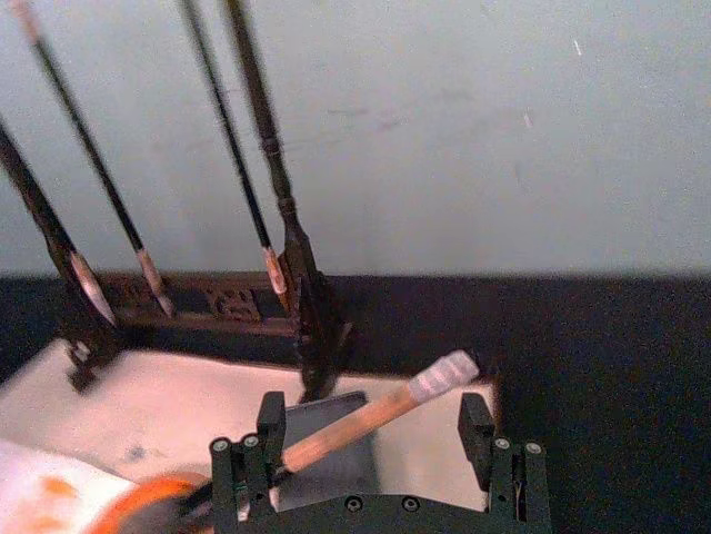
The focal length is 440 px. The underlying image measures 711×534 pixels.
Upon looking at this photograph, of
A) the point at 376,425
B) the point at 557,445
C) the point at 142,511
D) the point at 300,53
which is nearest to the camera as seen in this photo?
the point at 376,425

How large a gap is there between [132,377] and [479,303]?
349mm

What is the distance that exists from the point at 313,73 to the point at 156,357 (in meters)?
0.323

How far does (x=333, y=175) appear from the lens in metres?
0.456

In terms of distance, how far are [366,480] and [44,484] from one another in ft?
0.835

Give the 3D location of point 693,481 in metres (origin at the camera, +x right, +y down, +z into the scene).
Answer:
(0.197, 0.123, 0.251)

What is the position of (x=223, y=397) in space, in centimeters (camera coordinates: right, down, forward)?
(-11.3, 11.4, 38.2)

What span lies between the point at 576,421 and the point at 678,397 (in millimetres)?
71

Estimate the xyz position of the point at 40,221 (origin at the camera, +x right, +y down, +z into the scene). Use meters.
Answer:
(-0.276, -0.040, 0.383)

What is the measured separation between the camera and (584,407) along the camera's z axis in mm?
304

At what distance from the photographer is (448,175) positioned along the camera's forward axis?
419mm

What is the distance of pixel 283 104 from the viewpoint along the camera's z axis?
428mm

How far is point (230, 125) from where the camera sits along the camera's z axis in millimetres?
262

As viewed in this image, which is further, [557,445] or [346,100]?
[346,100]

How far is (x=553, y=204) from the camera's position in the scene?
1.322 ft

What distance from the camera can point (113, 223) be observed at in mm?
600

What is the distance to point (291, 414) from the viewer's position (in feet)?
0.924

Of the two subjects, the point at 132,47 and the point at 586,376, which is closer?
the point at 586,376

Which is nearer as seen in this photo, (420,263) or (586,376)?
(586,376)

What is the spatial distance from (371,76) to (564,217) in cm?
22.0

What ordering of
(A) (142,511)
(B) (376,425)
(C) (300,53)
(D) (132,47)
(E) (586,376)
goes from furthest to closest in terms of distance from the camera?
(D) (132,47) > (C) (300,53) > (E) (586,376) > (A) (142,511) > (B) (376,425)

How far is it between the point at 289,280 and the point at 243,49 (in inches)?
6.07

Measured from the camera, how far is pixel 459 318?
0.410m
